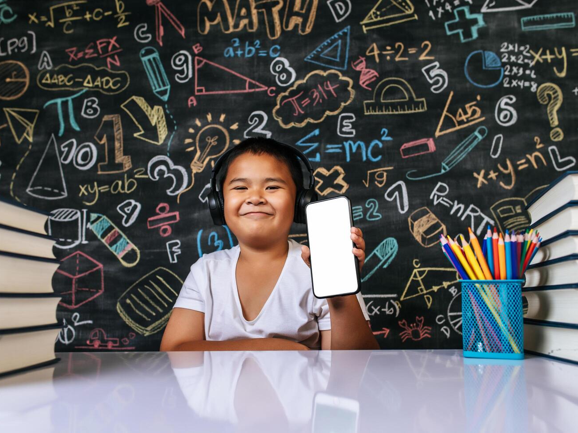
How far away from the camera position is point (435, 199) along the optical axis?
5.51 ft

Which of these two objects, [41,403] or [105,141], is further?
[105,141]

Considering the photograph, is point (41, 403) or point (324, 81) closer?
point (41, 403)

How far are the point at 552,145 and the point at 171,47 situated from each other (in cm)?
146

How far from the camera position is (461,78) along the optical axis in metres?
1.72

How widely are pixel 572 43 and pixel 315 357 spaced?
167 centimetres

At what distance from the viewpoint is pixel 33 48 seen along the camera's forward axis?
5.96ft

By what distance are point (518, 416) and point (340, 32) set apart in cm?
167

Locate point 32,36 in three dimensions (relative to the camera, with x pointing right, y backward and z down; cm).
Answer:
(-102, -182, -71)

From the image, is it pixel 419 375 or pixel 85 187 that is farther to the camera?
pixel 85 187

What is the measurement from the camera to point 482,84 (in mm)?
1715

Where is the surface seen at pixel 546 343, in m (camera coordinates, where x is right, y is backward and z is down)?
(0.37, -0.67, 0.18)

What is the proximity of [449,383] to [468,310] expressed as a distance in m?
0.26

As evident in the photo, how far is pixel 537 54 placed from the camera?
171 centimetres

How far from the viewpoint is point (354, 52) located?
5.78ft

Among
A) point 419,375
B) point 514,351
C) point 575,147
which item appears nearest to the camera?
point 419,375

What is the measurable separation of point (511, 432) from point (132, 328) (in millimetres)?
1581

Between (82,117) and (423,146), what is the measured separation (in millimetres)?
1301

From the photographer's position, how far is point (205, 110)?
1.77 meters

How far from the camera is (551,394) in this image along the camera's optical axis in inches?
16.6

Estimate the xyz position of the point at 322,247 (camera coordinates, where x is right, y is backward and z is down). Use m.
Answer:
(0.06, -0.78, 0.05)

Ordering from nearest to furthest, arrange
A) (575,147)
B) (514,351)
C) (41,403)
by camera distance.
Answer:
(41,403), (514,351), (575,147)

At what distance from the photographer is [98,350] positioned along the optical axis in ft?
5.42
